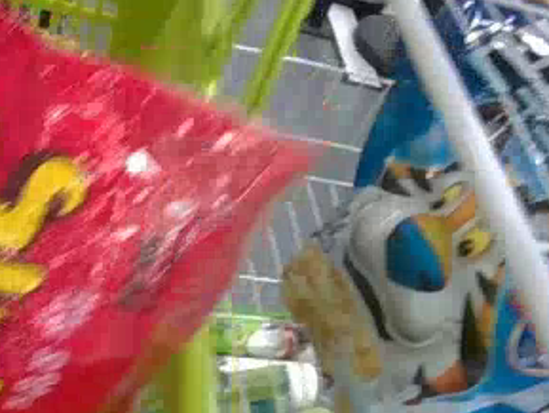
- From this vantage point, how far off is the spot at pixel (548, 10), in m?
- The camera is 0.480 m from the spot at pixel (548, 10).
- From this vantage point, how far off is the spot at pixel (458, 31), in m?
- The camera is 0.498 m from the spot at pixel (458, 31).
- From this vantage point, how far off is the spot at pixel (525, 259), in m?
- The camera is 0.232 m from the spot at pixel (525, 259).
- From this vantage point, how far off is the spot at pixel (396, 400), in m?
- The camera is 0.463 m from the spot at pixel (396, 400).
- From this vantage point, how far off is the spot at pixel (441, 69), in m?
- The camera is 0.295 m from the spot at pixel (441, 69).
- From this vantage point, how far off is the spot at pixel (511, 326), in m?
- The camera is 0.417 m from the spot at pixel (511, 326).
